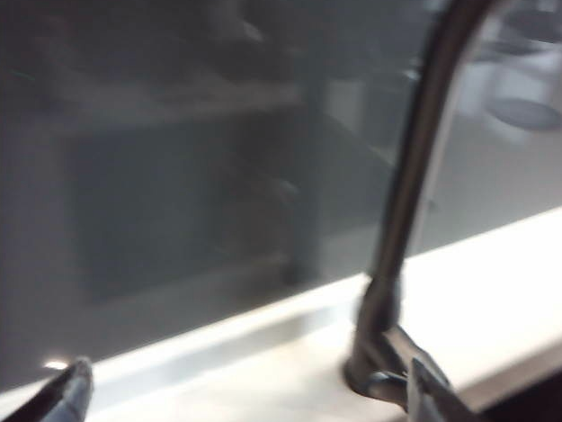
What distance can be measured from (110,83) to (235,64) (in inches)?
2.95

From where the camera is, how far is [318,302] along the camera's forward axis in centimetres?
40.6

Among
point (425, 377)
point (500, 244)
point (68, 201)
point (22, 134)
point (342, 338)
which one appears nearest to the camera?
point (425, 377)

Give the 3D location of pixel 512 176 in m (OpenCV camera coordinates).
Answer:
(0.268, -0.040, 0.471)

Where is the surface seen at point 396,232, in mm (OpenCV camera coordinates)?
(80, 15, 283)

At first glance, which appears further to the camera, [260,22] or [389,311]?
[389,311]

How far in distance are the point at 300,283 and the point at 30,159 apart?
25.8cm

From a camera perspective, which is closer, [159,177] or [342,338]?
[159,177]

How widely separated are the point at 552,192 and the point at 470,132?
0.212 meters

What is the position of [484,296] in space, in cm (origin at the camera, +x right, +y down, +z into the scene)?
(24.5, 10.3, 49.2)

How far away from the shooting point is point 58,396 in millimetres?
85

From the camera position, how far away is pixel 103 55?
0.228m

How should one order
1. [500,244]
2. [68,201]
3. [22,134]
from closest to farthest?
[22,134], [68,201], [500,244]

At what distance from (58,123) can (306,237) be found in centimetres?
21.7

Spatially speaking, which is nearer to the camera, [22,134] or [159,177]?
[22,134]

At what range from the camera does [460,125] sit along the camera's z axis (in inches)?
15.31

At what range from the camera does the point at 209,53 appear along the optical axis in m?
0.249

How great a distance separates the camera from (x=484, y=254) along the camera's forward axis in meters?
0.539

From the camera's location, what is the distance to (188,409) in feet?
1.250

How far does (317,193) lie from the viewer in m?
0.349

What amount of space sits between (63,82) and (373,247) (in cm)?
31.4

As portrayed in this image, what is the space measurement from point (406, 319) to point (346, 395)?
120 mm

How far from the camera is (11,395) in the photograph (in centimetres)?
33.6
